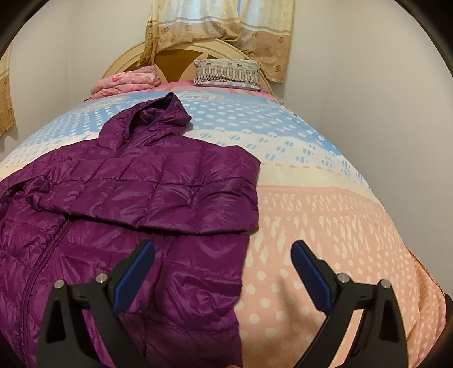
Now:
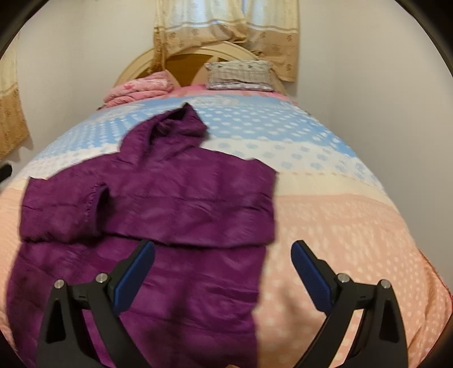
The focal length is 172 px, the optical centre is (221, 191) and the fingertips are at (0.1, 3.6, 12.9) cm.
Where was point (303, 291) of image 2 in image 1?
[292, 286]
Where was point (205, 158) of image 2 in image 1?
[185, 145]
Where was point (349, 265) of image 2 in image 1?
[338, 257]
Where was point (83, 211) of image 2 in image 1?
[56, 195]
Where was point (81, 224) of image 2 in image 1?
[52, 207]
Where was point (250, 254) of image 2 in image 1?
[230, 241]
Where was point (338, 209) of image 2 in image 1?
[324, 201]
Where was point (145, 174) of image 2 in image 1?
[122, 159]
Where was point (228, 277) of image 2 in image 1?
[205, 266]
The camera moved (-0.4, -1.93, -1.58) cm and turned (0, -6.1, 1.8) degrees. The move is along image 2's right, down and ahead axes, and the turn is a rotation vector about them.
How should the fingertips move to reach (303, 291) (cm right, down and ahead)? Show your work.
In image 1: (292, 286)
Lens distortion: too large to triangulate
Estimated depth ≈ 14.6 cm
Right of the camera ≈ 8.8 cm
Down from the camera ≈ 10.8 cm
Offset = (right, down, depth) - fingertips = (8.8, 10.8, 14.6) - (0.1, 3.6, 12.9) = (8.7, 7.2, 1.7) cm
Between the fingers? no
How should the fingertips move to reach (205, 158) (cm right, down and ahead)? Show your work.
In image 1: (185, 145)
Lens distortion: too large to triangulate
Estimated depth ≈ 32.9 cm
Right of the camera ≈ -3.2 cm
Down from the camera ≈ -6.5 cm
Offset = (right, down, depth) - fingertips = (-3.2, -6.5, 32.9) - (0.1, 3.6, 12.9) = (-3.3, -10.1, 20.0) cm
Between the fingers? no
